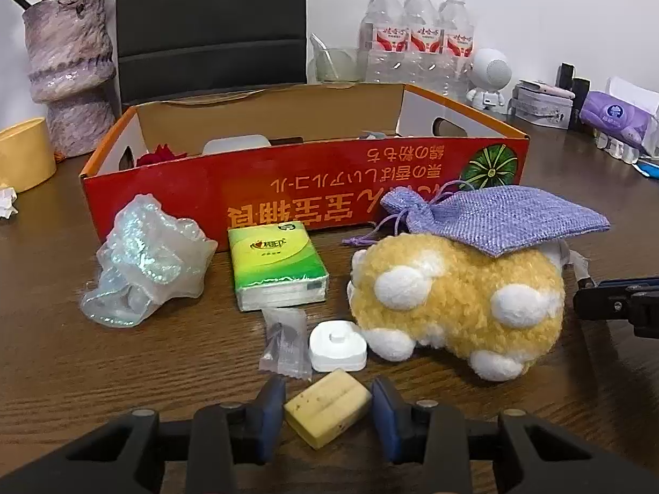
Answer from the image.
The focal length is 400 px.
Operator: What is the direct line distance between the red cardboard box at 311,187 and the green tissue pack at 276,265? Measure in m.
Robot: 0.065
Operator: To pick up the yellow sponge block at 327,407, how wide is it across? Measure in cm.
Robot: 2.3
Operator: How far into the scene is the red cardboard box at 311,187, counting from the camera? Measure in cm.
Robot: 25.5
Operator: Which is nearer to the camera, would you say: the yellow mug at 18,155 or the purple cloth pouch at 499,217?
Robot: purple cloth pouch
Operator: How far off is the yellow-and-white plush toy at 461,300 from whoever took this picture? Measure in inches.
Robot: 6.5
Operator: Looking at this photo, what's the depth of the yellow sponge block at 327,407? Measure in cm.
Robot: 15.5
